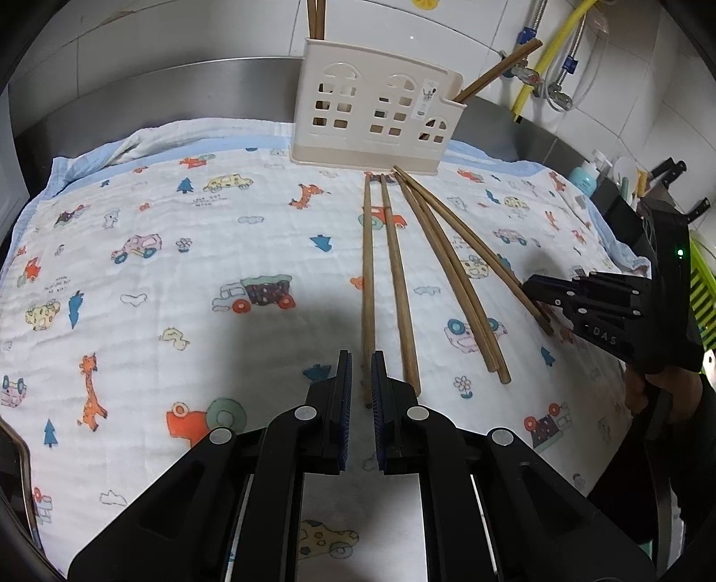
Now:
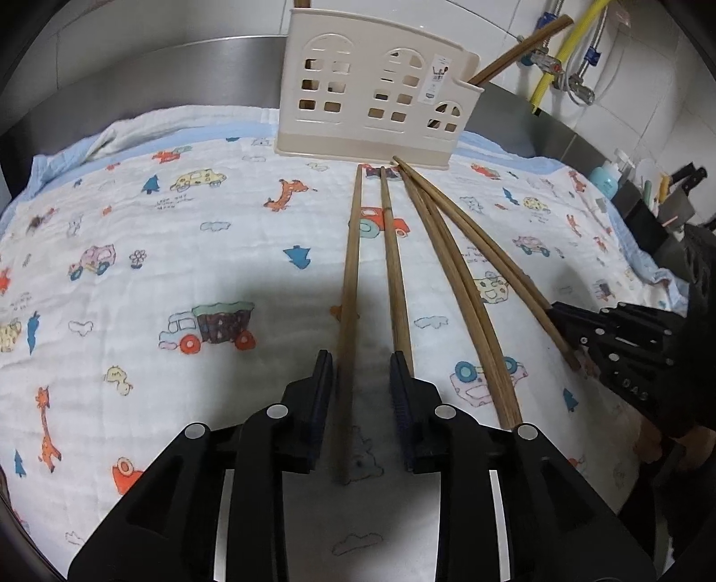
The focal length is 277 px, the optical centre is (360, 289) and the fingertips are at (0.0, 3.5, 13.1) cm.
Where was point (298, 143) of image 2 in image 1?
[311, 154]
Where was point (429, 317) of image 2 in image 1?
[425, 287]
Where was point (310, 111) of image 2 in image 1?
[322, 127]
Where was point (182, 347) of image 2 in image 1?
[235, 308]
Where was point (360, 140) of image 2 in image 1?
[362, 151]
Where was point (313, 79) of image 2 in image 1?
[325, 100]
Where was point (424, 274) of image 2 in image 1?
[420, 257]
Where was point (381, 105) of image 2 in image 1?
[380, 122]
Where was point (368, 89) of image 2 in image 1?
[370, 109]
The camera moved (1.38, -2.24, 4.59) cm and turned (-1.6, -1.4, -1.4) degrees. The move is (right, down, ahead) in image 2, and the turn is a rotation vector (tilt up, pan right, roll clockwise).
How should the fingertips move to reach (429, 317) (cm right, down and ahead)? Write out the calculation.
In image 1: (425, 287)
Lens distortion: small
With the camera's turn undone = (425, 287) rotated by (1.6, 1.4, 1.4) degrees = (432, 281)
Parallax in y = 281 - 317 = -36 px
Pixels from centre = 281 - 289 = -8 px
Depth = (focal length × move down - pixels from centre × move ahead) / parallax = (277 × (-2.24) - (-8) × 4.59) / (-36) = (-620.48 - (-36.72)) / (-36) = -583.76 / (-36) = 16.2 cm
Right of the camera ≈ 4.2 cm
Down from the camera ≈ 1.7 cm
Offset = (right, down, depth) - fingertips = (4.2, 1.7, 16.2) - (0.0, 3.5, 13.1) = (4.2, -1.8, 3.1) cm
Would the fingertips close on that exact spot? no
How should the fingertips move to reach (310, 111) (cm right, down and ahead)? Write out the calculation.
In image 1: (322, 127)
Lens distortion: too large to triangulate
Estimated depth ≈ 20.2 cm
Right of the camera ≈ -4.4 cm
Down from the camera ≈ -15.6 cm
Offset = (right, down, depth) - fingertips = (-4.4, -15.6, 20.2) - (0.0, 3.5, 13.1) = (-4.4, -19.1, 7.1) cm
Would the fingertips close on that exact spot? no
